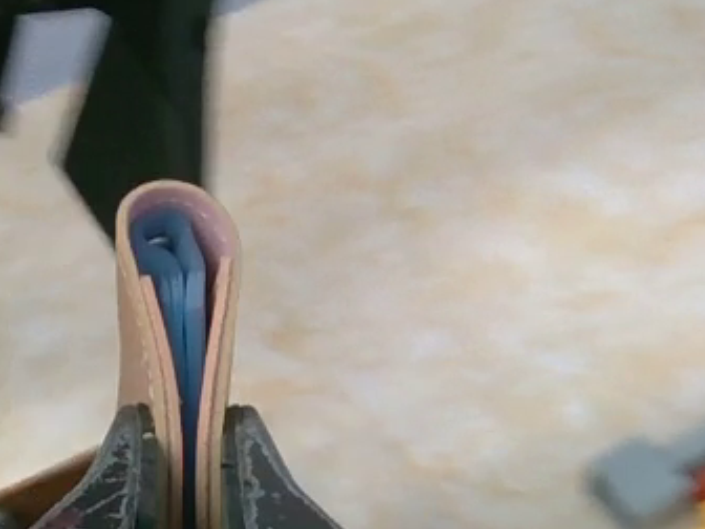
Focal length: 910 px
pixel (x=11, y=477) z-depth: 50 cm.
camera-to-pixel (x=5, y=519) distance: 41 cm.
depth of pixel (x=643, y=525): 42 cm.
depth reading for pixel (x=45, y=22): 74 cm.
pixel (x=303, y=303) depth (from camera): 55 cm.
